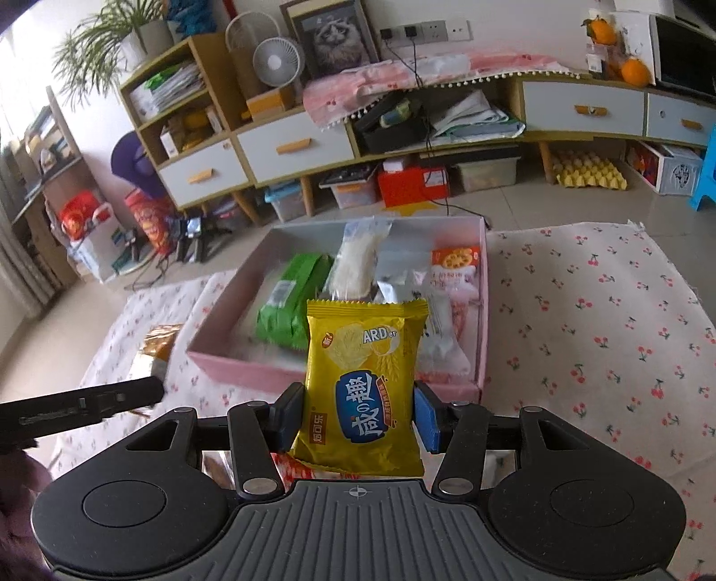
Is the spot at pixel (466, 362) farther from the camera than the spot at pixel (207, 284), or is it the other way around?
The spot at pixel (207, 284)

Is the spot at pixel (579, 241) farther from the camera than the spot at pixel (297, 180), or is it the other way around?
The spot at pixel (297, 180)

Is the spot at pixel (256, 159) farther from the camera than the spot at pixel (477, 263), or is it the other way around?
The spot at pixel (256, 159)

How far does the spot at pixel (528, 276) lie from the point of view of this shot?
12.0 inches

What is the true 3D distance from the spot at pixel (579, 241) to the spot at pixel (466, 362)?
9.0 inches

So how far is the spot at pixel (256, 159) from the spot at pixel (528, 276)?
40.1 inches

